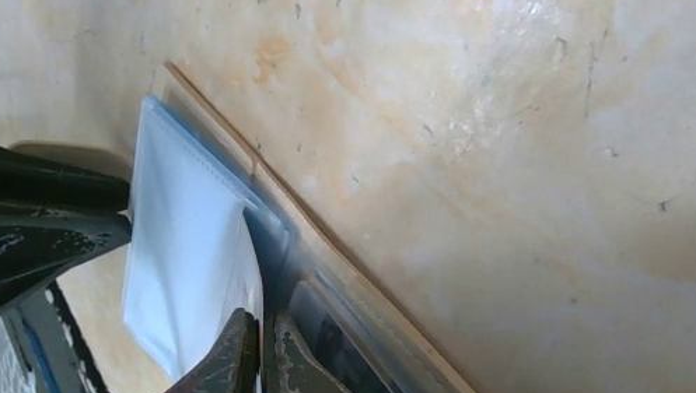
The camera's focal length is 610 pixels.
The z-distance from the camera to the spot at pixel (679, 23) is 8.4 cm.
Between the spot at pixel (60, 390) and the spot at pixel (670, 340), the more distant from the lens is the spot at pixel (60, 390).
The spot at pixel (7, 104) has a depth from the camera of 34.6 cm.
In this image, the depth of the spot at pixel (311, 155) is roughly 14.2 cm.
The photo places the spot at pixel (674, 90) at a depth of 8.5 cm.
